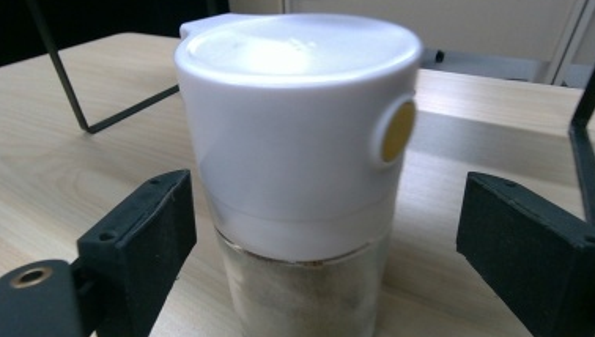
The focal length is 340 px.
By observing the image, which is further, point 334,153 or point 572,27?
point 572,27

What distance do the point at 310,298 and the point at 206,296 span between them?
0.11 meters

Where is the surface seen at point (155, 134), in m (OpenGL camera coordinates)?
(-0.161, 0.038, -0.384)

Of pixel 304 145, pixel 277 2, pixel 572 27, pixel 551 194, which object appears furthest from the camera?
pixel 277 2

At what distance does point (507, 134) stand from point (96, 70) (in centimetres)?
60.4

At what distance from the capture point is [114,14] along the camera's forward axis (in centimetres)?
121.1

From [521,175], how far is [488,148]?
0.151 ft

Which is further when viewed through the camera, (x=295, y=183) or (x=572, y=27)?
(x=572, y=27)

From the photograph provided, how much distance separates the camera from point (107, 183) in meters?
0.31

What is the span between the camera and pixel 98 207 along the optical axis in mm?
286

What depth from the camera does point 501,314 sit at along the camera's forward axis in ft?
0.68

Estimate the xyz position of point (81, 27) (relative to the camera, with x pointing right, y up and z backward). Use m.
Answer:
(-0.731, 0.476, -1.132)

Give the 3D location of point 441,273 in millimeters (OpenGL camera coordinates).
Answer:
(97, -71, -232)

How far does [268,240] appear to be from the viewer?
0.12 meters

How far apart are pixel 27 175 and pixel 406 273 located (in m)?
0.36

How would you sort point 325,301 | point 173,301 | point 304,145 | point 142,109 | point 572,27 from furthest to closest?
point 572,27
point 142,109
point 173,301
point 325,301
point 304,145

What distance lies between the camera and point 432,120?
401mm

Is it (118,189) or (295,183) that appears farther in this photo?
(118,189)

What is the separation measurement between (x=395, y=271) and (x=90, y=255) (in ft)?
0.68

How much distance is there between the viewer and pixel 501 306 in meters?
0.21

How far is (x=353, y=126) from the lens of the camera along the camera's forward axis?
3.75 inches

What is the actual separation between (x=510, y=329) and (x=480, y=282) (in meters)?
0.03

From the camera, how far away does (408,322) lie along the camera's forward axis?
204mm
